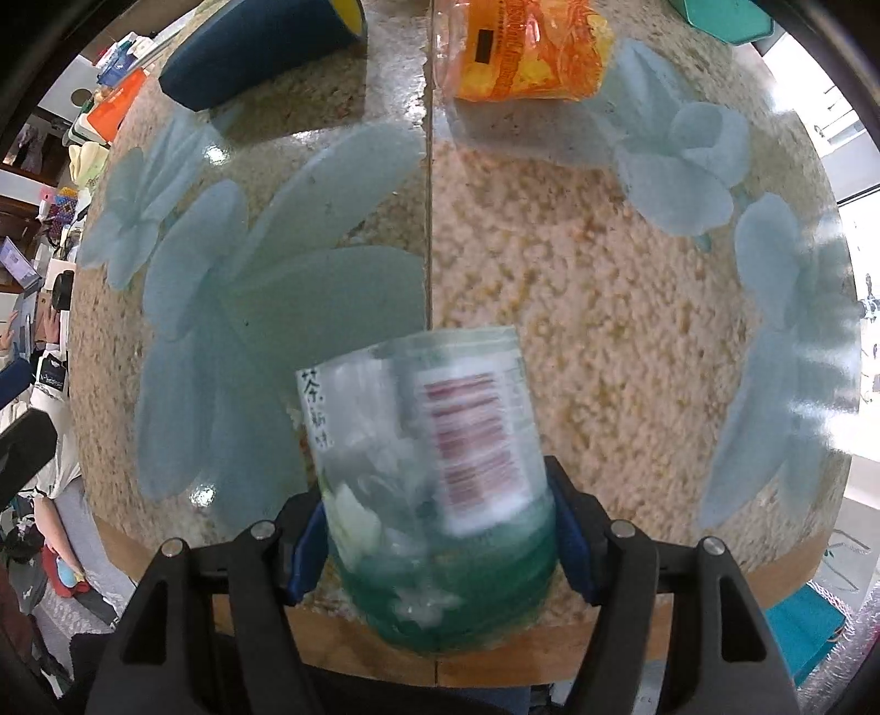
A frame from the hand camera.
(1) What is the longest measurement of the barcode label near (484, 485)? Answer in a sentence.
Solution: The true length of the barcode label near (484, 485), not its pixel size, is 0.033 m.
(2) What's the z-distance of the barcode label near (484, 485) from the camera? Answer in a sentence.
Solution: From the lens, the barcode label near (484, 485) is about 0.064 m away.
